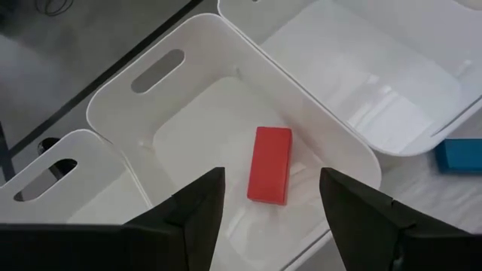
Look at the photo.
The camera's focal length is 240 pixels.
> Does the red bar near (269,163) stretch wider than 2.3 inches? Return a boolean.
False
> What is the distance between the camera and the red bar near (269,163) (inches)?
7.7 inches
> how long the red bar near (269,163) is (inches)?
2.5 inches
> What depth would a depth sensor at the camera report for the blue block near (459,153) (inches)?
7.2 inches
